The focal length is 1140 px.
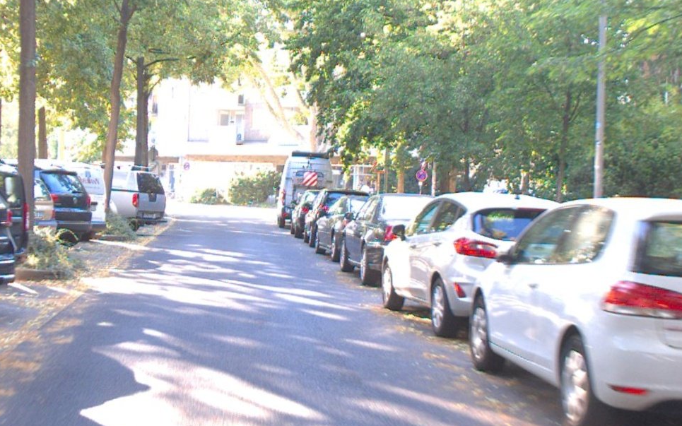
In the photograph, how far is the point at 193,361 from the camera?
947cm

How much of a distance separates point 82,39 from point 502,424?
27950 millimetres

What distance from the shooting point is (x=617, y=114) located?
21.2 metres

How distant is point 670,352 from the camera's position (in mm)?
6865

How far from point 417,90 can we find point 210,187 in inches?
1955

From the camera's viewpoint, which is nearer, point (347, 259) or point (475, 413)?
point (475, 413)

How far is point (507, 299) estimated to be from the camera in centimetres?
927

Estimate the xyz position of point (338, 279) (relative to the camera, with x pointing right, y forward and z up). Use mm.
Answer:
(-56, 18376, -1010)

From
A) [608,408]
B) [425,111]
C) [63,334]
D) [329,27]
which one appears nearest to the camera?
[608,408]

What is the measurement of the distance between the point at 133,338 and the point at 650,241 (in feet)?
17.8

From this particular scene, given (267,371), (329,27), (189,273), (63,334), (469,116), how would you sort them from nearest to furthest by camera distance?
1. (267,371)
2. (63,334)
3. (189,273)
4. (469,116)
5. (329,27)

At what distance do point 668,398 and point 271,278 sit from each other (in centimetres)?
1132

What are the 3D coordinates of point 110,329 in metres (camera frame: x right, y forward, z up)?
(-2.32, 11.36, -1.12)

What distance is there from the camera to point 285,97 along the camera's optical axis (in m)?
76.6

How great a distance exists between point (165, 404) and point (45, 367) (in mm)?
1809

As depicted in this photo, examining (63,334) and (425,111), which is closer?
(63,334)

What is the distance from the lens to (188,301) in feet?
46.9

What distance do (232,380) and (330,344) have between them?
2170mm

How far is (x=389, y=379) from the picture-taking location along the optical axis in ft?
29.6

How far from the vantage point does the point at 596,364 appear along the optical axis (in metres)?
7.21

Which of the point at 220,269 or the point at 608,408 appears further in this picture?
the point at 220,269

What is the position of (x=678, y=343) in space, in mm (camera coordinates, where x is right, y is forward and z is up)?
(1949, 6881, -721)

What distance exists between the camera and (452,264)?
12.0m
